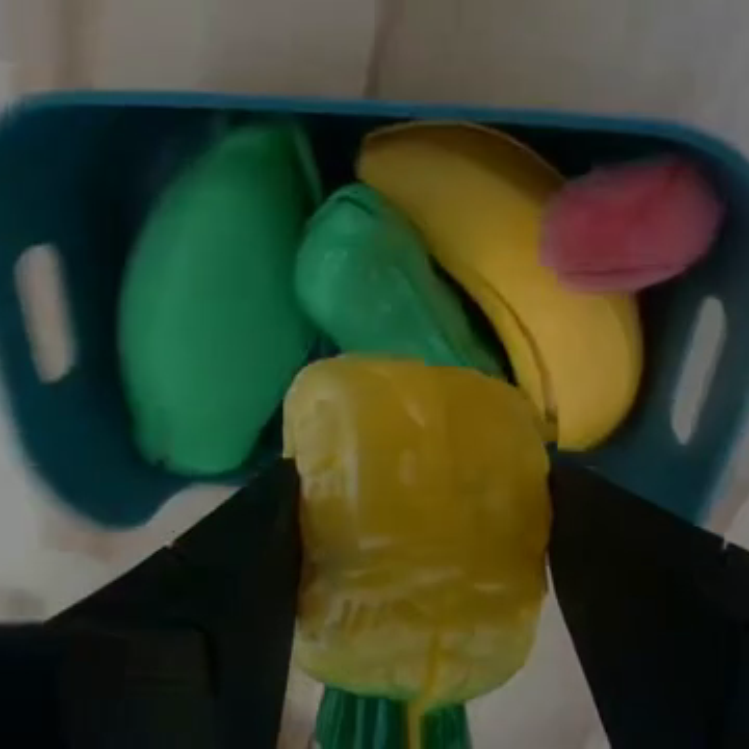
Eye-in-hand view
In image terms, to be aligned with the gripper, the dark teal tupperware seen at <36, 169> must travel to the right.
Horizontally in the image, the yellow banana seen at <471, 186> is, relative to the dark teal tupperware seen at <36, 169>, to the right.
The vertical direction in the image that takes the gripper toward the yellow banana seen at <471, 186> is up.
